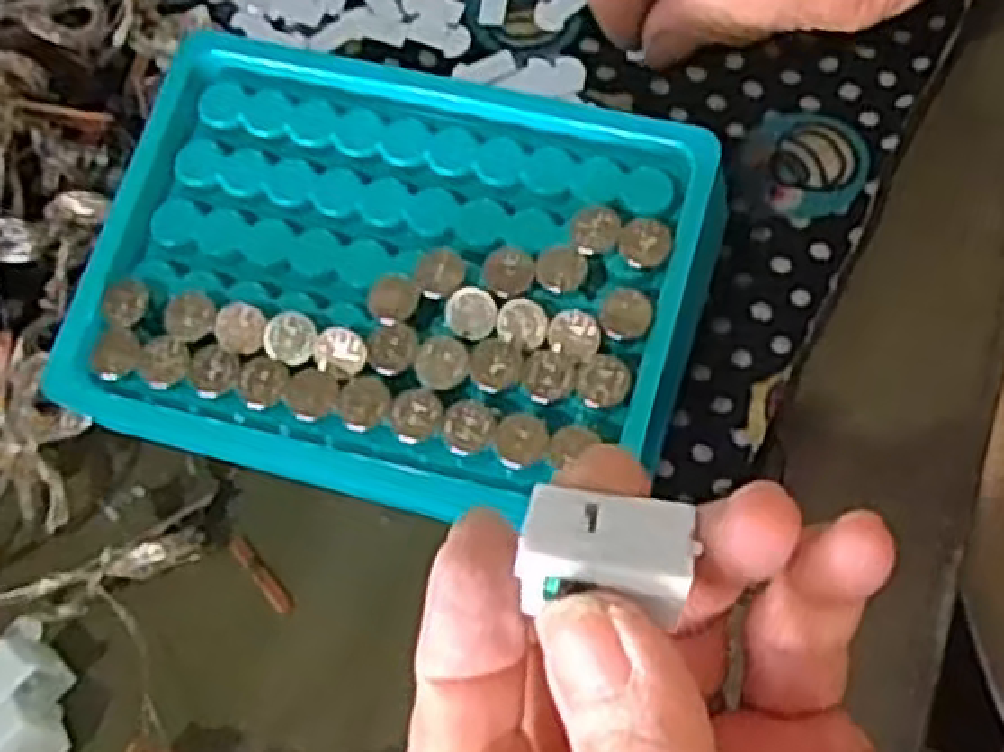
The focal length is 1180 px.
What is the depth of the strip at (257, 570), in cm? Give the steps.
Endpoints: (232, 536), (290, 613)
Physical size: about 2.3 cm
Size in the image = sqrt((290 - 232)^2 + (613 - 536)^2) = 96 px
Distance = focal length * physical size / size in the image = 1180 * 2.3 / 96 = 28.3 cm
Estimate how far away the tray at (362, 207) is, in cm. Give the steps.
Endpoints: (112, 202), (690, 355)
Physical size: about 13.8 cm
Size in the image = sqrt((690 - 112)^2 + (355 - 202)^2) = 598 px
Distance = focal length * physical size / size in the image = 1180 * 13.8 / 598 = 27.2 cm
